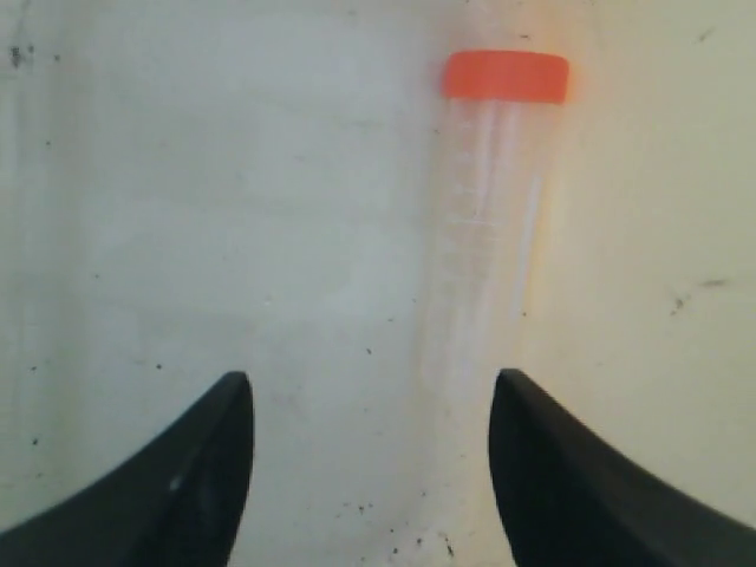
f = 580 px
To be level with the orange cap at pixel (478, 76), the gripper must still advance 6.8cm.
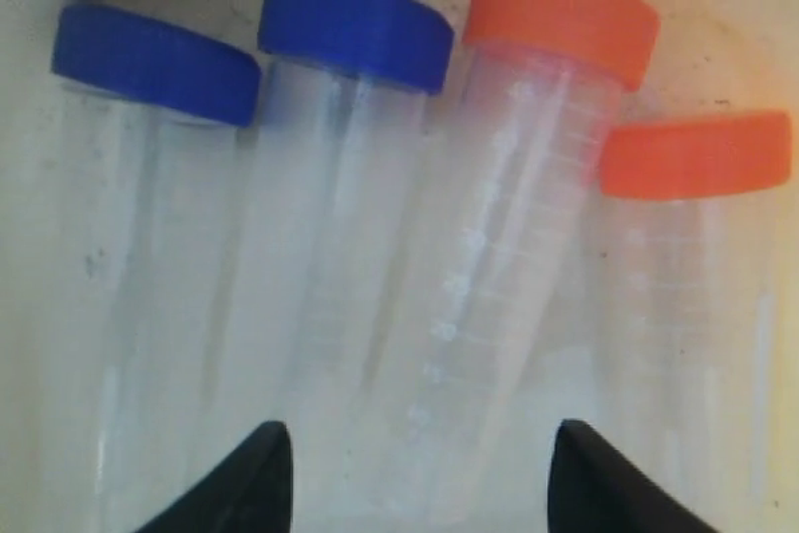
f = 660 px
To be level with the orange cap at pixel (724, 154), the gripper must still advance 1.7cm.
